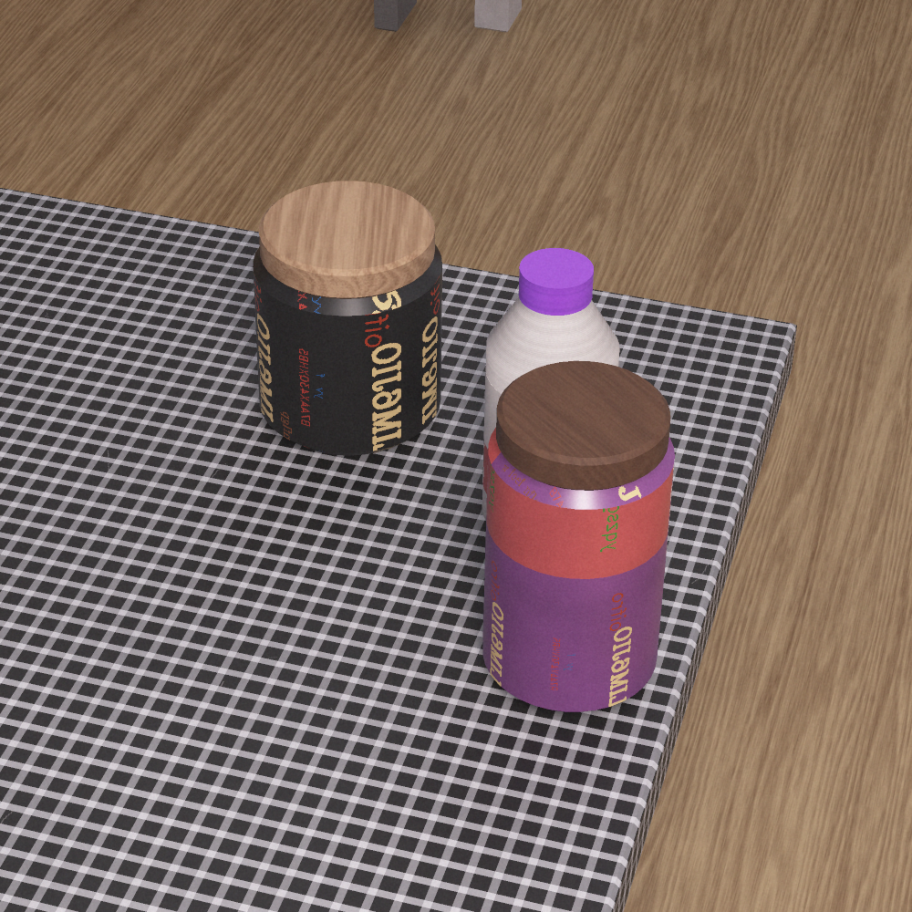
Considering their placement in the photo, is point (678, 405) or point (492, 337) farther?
point (678, 405)

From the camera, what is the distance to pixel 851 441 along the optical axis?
7.884 feet

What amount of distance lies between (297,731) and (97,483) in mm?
181

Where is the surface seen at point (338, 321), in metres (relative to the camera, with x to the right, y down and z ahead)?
(-0.050, -0.057, 0.993)

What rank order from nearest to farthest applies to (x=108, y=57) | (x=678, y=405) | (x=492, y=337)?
1. (x=492, y=337)
2. (x=678, y=405)
3. (x=108, y=57)

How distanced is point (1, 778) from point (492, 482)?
21.7 centimetres

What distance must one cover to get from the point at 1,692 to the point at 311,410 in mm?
193

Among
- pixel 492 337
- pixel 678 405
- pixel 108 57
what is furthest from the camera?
pixel 108 57

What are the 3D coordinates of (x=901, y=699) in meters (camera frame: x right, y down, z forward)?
(0.401, 0.219, 2.100)

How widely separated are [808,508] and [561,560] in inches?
58.56

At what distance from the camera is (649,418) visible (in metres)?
0.856

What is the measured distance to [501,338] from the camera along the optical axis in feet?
3.125

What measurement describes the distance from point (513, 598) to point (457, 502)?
0.460 feet

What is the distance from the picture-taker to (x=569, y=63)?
3.045 m

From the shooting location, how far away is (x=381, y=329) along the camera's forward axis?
0.999m

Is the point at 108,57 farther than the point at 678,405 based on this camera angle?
Yes

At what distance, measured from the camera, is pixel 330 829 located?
2.834 feet

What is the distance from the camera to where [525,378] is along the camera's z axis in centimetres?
87.4

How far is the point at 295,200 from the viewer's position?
102.6cm

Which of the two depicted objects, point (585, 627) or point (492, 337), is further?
point (492, 337)

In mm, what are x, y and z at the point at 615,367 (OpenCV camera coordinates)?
(60, -34, 881)

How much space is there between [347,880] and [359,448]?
0.810 feet

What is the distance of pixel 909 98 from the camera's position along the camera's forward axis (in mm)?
2981
